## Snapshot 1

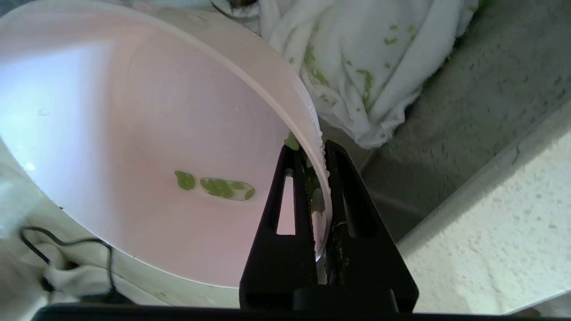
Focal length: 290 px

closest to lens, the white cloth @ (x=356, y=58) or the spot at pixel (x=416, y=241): The spot at pixel (x=416, y=241).
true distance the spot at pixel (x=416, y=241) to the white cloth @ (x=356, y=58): 22 centimetres.
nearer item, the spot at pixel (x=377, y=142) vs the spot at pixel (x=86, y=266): The spot at pixel (x=377, y=142).
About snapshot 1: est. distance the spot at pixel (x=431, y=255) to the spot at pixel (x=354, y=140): 22 centimetres.
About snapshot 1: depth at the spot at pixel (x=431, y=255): 23 centimetres.
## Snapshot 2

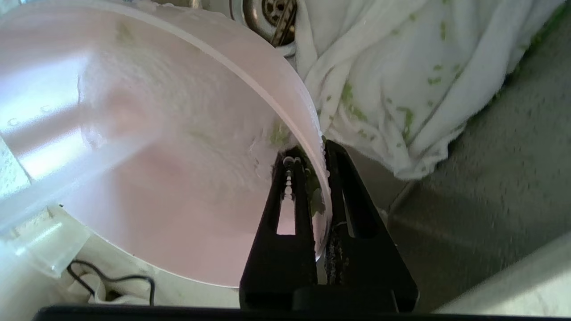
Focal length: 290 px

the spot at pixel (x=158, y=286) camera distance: 49 centimetres.
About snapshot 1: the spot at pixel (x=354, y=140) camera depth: 42 centimetres.
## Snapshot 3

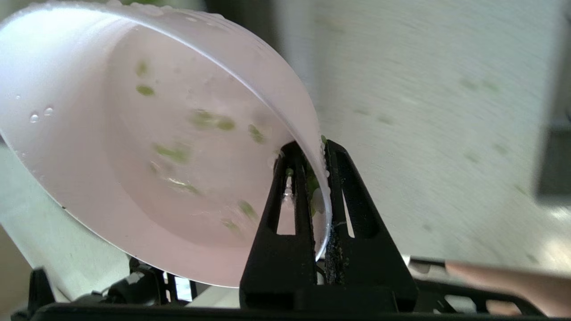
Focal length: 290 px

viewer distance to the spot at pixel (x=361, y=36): 35 centimetres.
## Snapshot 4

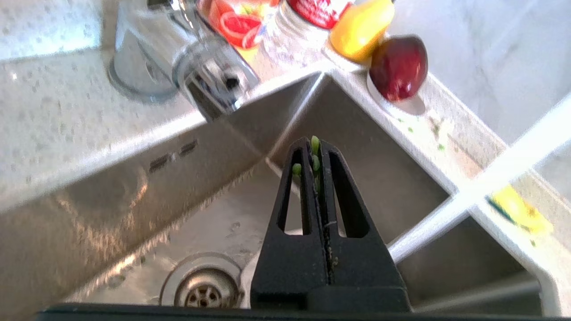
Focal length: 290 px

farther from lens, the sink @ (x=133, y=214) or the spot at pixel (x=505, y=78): The spot at pixel (x=505, y=78).
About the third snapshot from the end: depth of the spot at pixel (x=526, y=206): 21 centimetres.
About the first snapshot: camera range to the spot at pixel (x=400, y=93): 36 centimetres.
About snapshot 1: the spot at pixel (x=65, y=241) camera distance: 48 centimetres.
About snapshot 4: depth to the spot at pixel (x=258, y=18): 28 centimetres.
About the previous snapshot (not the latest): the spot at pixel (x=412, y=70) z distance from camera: 34 centimetres.
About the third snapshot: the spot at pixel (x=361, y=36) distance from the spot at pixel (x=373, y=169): 17 centimetres.
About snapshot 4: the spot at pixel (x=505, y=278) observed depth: 42 centimetres.
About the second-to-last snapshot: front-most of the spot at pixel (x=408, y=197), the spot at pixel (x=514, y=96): The spot at pixel (x=514, y=96).
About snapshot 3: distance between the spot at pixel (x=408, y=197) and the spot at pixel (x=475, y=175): 8 centimetres.
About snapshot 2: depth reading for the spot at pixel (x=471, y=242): 26 centimetres.
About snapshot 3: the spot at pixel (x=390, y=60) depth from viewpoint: 35 centimetres.
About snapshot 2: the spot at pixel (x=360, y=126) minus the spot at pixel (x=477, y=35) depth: 10 centimetres.
